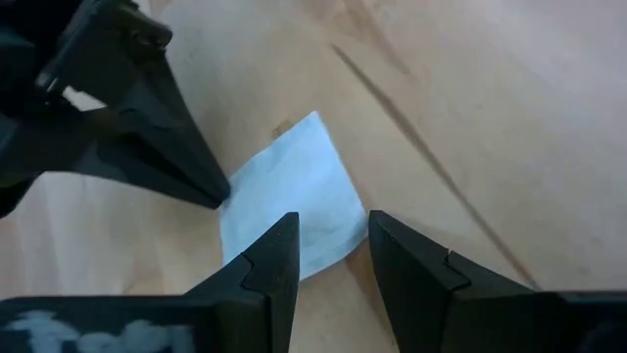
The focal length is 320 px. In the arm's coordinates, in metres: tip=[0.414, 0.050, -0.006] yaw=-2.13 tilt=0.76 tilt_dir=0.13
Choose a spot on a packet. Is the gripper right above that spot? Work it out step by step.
Packet: pixel (328, 230)
Going straight down, the gripper lands at: (344, 230)
Offset right in the image ~ -0.006 m
Offset up in the image ~ 0.000 m
Image right, in the arm's axes = (cos(yaw), sin(yaw)) = (cos(-2.13), sin(-2.13)) = (-0.531, -0.848)
Image up, in the arm's axes = (-sin(yaw), cos(yaw)) = (0.848, -0.531)
Move = offset right * image right + offset up * image up = -0.006 * (-0.531, -0.848) + 0.000 * (0.848, -0.531) = (0.003, 0.005) m
Goal = tip + move = (0.414, 0.050) + (0.003, 0.005) = (0.417, 0.055) m
Distance to move = sqrt(0.003**2 + 0.005**2) = 0.006 m
Lined up (within 0.02 m)? 0.006 < 0.02, so yes
